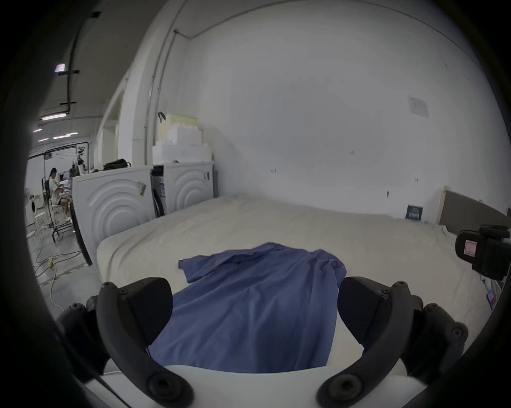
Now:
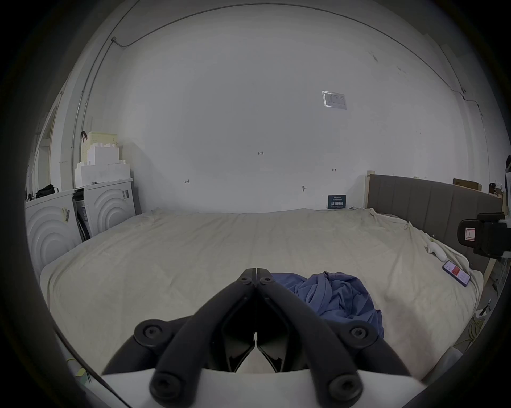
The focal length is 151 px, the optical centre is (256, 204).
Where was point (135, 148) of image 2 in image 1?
[216, 132]
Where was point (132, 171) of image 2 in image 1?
[213, 155]
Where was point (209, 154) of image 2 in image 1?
[299, 147]
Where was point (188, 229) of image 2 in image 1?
[281, 220]
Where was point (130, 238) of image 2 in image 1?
[218, 220]
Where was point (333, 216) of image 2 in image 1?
[412, 227]
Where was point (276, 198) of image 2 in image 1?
[361, 200]
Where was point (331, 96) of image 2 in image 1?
[414, 102]
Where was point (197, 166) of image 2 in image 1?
[286, 157]
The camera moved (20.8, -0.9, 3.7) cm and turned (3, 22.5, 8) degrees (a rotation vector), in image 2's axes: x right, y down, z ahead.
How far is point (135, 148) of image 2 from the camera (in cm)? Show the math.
Same point in image 1: (216, 132)
Lens distortion: too large to triangulate
Depth by eye ~ 115.9 cm
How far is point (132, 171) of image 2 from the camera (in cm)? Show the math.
Same point in image 1: (213, 155)
Lens distortion: too large to triangulate
Depth by eye ~ 121.4 cm
